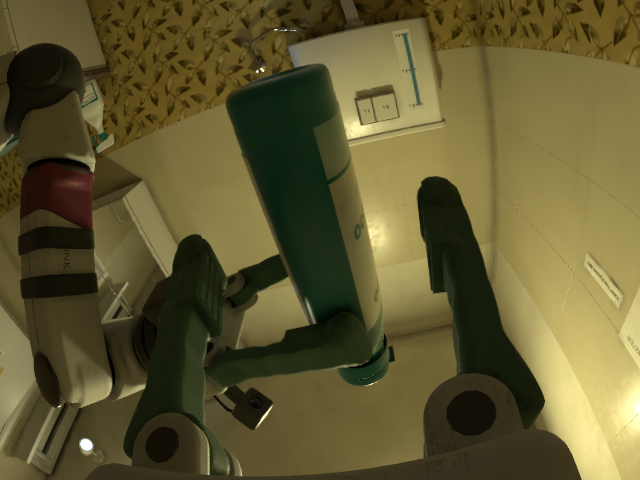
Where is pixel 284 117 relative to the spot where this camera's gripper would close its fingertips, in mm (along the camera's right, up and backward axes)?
(-10, 39, 31)

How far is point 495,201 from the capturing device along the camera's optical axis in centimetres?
120.9

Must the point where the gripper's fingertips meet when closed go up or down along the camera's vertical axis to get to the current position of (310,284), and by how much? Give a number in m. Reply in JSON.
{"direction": "down", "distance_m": 0.021}

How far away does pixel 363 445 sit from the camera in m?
1.19

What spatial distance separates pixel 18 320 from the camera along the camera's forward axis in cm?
141.3

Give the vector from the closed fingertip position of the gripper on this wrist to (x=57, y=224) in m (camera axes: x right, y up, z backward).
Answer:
(-0.182, 0.009, -0.044)

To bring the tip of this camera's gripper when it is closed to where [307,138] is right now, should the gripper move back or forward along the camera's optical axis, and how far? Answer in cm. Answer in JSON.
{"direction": "back", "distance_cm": 2.6}

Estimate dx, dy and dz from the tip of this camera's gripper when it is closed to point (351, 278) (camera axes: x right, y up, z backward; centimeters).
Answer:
(1.6, -1.9, -0.9)

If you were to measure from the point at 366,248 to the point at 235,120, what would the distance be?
8.1cm

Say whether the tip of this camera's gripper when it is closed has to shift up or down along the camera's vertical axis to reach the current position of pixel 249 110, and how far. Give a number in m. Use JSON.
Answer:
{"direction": "up", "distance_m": 0.042}

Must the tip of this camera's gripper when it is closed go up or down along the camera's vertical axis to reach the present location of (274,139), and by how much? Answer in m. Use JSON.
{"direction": "up", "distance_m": 0.033}

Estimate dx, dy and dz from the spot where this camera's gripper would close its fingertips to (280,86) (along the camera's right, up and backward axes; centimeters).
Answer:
(-1.1, 4.9, 3.6)

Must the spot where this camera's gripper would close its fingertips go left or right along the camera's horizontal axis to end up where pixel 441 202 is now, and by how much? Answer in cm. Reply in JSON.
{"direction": "right", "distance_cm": 4.5}

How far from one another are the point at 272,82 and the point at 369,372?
187 mm

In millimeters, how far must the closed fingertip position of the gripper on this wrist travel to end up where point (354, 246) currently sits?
18

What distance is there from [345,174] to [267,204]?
33 mm

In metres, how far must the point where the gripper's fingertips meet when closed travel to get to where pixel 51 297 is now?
0.19

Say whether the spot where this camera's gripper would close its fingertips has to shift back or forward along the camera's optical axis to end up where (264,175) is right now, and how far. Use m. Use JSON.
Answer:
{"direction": "back", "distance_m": 0.018}

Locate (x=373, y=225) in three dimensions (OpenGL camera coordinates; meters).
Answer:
(0.213, 0.058, -1.295)

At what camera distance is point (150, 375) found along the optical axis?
0.258 ft
